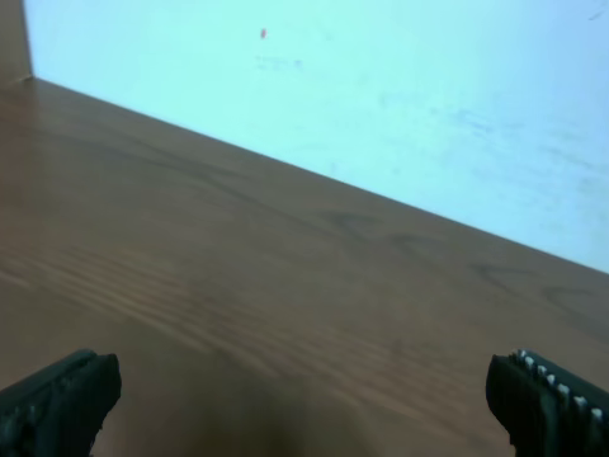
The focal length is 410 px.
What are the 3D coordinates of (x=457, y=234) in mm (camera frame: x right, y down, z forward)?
(218, 8, 585)

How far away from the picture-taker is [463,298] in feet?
1.562

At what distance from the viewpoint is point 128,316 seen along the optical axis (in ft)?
1.140

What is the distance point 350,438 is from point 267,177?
36.4 cm

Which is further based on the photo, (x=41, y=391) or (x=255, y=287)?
(x=255, y=287)

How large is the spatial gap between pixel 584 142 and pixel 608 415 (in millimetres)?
563

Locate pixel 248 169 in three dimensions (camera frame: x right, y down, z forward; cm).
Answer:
(-7.9, -8.3, 58.1)

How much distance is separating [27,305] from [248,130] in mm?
372

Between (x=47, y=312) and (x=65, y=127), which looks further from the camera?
(x=65, y=127)

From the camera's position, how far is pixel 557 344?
45.4 cm

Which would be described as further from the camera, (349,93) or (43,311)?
(349,93)

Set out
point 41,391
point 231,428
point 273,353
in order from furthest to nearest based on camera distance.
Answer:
1. point 273,353
2. point 231,428
3. point 41,391

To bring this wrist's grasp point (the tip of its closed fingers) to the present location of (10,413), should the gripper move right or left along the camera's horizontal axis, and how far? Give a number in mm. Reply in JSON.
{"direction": "left", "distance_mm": 48}

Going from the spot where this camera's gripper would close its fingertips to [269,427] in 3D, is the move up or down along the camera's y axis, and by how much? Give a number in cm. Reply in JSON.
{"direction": "down", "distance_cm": 11.3}

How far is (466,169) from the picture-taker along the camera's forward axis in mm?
568

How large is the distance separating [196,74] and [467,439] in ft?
1.781

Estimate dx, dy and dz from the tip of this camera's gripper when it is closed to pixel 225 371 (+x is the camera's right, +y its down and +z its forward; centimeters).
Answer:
(-6.3, 8.1, 23.5)

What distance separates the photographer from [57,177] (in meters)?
0.467

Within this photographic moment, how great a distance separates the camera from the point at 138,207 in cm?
46.0

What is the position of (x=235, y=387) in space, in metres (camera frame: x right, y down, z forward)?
(-0.054, 0.125, 0.322)

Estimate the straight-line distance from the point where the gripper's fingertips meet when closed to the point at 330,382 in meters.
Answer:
0.269

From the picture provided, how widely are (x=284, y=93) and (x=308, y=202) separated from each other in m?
0.155

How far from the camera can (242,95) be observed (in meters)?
0.581

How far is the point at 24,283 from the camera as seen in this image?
0.347 meters

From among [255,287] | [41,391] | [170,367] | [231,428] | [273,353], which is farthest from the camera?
[255,287]

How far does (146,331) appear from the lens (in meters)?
0.341

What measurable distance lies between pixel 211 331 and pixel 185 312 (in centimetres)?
3.0
